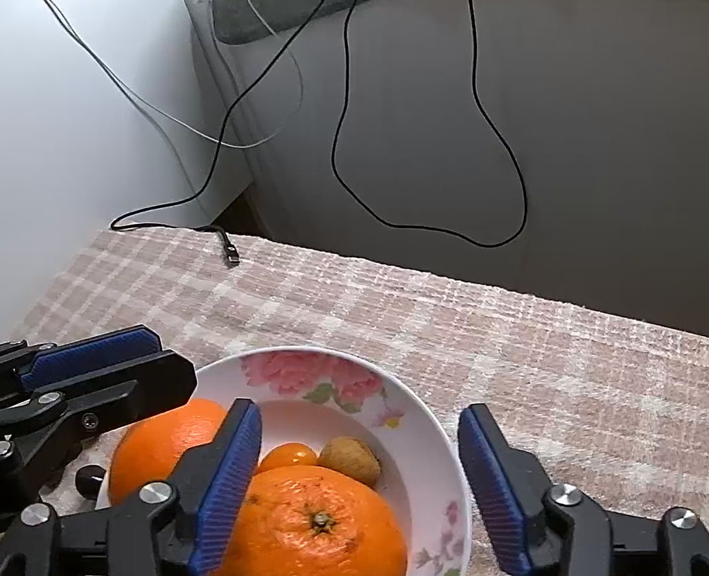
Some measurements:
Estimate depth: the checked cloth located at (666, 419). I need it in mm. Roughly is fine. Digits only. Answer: 168
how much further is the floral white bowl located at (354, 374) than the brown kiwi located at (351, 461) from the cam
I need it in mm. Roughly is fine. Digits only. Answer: 28
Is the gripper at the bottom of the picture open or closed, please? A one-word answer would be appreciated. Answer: Open
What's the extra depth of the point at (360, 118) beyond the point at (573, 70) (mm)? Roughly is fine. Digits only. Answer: 161
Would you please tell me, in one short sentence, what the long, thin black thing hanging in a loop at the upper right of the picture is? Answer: It is a black cable hanging in front of the wall.
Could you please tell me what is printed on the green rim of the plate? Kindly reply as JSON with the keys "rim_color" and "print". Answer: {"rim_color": "white, not green", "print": "pink flowers with green leaves"}
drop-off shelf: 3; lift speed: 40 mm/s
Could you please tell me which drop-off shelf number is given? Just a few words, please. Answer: Shelf 3
